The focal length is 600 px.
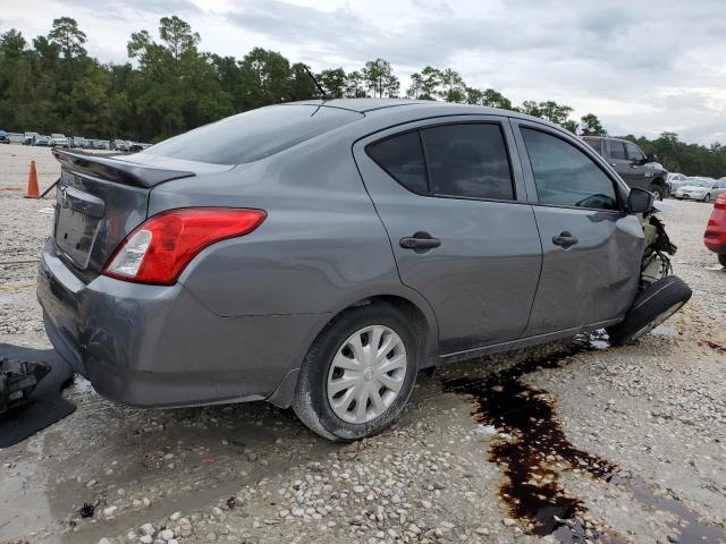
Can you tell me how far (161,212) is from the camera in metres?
2.27

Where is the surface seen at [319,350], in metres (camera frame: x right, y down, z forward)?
(-0.19, 0.35, 2.65)

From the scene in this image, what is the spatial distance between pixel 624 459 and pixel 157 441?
2270 mm

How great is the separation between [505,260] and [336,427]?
1.28m

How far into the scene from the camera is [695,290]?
707cm

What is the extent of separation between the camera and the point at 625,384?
396cm

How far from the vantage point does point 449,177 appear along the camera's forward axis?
312 cm

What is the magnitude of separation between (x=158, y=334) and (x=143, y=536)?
28.9 inches

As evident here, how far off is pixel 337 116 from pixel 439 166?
1.89 ft

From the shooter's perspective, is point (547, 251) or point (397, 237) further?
point (547, 251)

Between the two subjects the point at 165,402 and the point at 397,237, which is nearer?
the point at 165,402

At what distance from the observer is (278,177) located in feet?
8.39

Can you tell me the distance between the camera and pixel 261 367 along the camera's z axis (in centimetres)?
250

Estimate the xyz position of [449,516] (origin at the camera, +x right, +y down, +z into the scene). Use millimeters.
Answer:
(351, 990, 2449)

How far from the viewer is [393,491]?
2.59 metres

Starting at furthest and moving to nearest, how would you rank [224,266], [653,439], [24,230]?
[24,230]
[653,439]
[224,266]

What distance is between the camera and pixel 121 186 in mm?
2389

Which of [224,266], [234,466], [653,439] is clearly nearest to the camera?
[224,266]

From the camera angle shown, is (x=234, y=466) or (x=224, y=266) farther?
(x=234, y=466)

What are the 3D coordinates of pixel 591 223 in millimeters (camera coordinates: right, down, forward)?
(1457, -307, 3855)

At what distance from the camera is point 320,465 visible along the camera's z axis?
2.75 m

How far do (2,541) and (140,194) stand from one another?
1.34m

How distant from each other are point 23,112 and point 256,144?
297 ft
